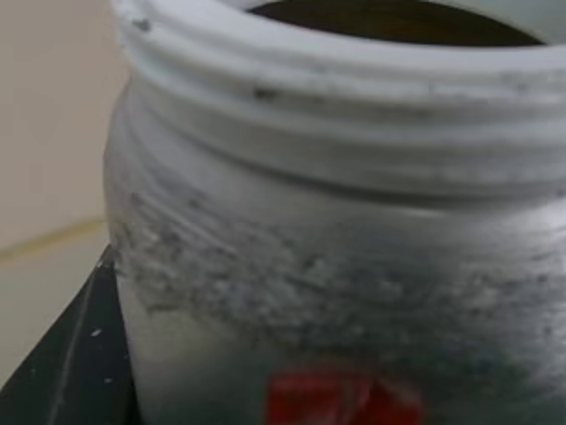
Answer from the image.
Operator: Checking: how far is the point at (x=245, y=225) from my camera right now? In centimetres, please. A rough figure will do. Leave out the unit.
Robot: 5
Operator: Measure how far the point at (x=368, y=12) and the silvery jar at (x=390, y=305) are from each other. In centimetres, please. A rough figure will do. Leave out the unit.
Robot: 3
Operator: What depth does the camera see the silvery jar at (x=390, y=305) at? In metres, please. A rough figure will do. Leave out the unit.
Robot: 0.05
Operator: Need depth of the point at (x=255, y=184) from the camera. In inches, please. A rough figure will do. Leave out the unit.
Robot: 2
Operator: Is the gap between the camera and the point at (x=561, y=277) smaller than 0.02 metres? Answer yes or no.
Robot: No.
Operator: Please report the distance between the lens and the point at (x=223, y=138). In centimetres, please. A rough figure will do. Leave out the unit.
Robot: 5
